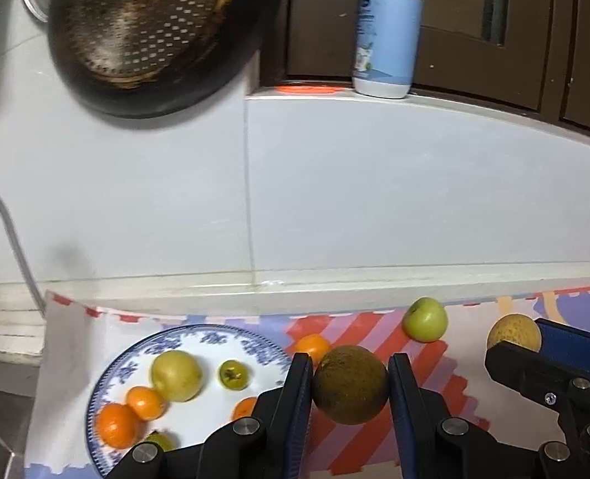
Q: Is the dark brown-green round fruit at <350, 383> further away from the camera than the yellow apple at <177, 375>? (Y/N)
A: N
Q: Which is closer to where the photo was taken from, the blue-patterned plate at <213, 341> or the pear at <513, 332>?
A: The pear
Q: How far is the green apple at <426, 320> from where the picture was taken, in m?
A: Approx. 0.330 metres
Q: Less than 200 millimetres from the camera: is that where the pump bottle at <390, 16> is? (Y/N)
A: N
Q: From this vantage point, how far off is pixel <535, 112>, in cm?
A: Approx. 35.7 centimetres
